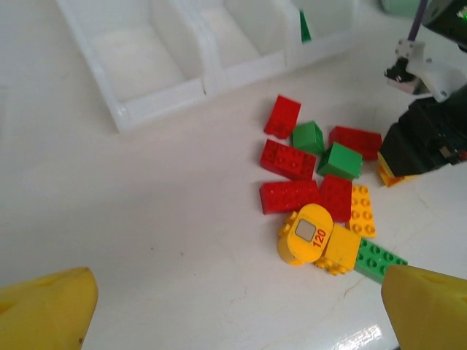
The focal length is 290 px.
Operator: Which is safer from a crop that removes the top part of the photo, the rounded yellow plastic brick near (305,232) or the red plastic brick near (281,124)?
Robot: the rounded yellow plastic brick
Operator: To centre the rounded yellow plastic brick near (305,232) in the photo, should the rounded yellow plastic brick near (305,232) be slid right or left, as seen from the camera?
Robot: left
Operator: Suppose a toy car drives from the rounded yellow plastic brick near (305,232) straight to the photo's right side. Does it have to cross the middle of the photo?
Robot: no
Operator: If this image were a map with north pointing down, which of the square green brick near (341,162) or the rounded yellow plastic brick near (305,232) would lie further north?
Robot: the rounded yellow plastic brick
